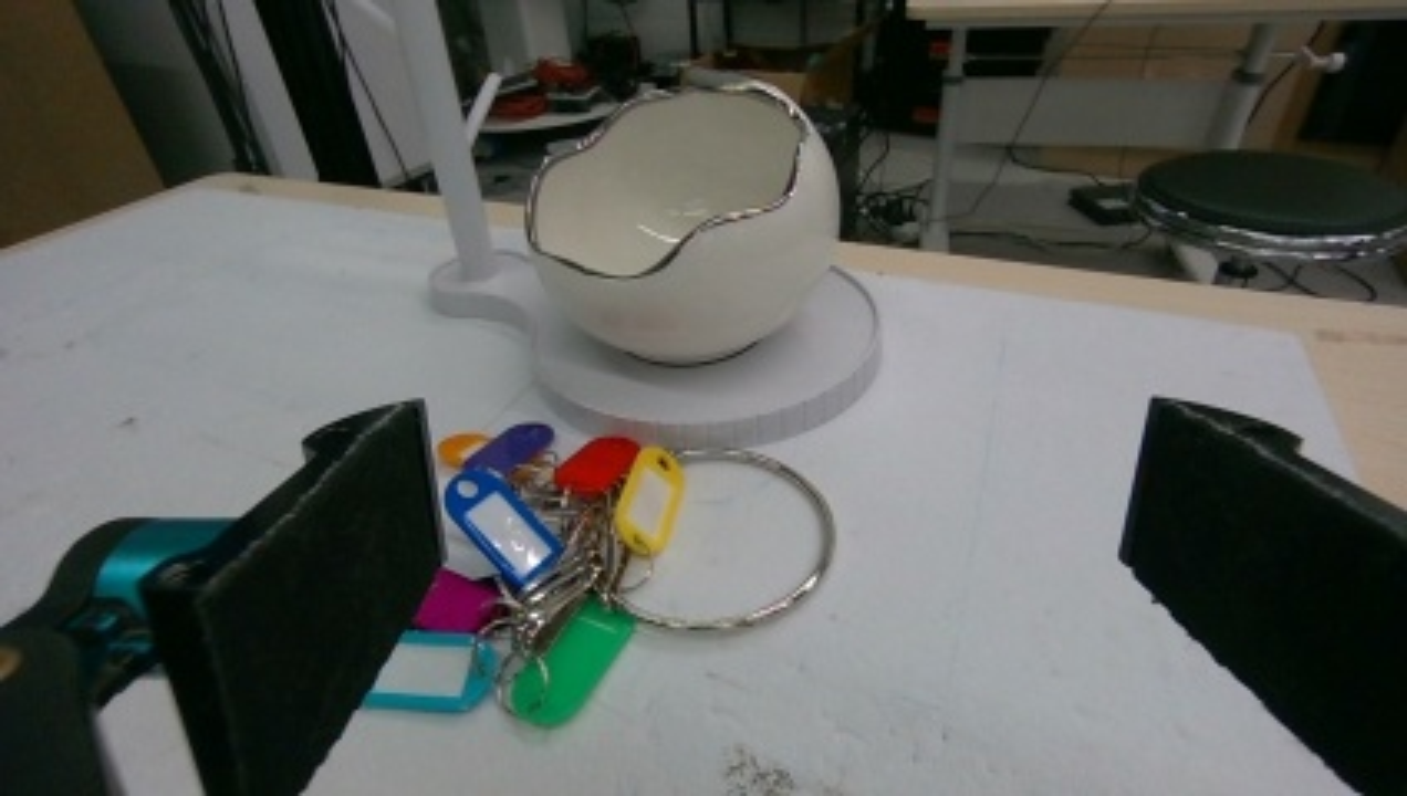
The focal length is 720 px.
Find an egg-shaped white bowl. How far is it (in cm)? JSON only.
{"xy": [685, 207], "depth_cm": 35.7}
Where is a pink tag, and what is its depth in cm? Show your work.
Position in the image: (456, 605)
Edge pixels: (449, 631), (467, 578)
Size in the image = √((467 − 449)² + (631 − 578)²) = 56 px
Physical size ≈ 1.8 cm
Depth = focal length × physical size / size in the image = 720 × 1.8 / 56 = 23.1 cm
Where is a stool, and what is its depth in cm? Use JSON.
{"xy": [1282, 207], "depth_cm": 88.8}
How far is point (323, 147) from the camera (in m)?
1.357
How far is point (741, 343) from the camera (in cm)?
29.9
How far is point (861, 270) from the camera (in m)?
0.437
